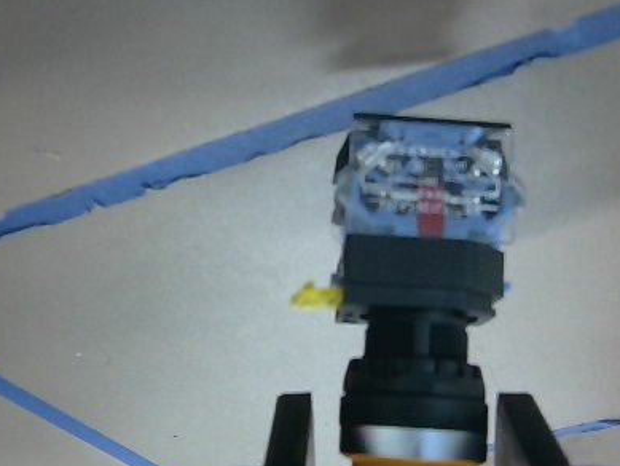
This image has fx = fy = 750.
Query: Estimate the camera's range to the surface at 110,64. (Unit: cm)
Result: Roughly 16.7 cm from the viewpoint.
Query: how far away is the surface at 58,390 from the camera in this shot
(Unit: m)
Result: Looks like 0.283 m.
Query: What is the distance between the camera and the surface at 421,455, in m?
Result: The surface at 421,455 sits about 0.133 m away.
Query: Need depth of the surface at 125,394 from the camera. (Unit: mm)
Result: Roughly 290 mm.
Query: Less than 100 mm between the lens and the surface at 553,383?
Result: nope
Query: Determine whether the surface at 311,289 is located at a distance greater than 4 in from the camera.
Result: yep
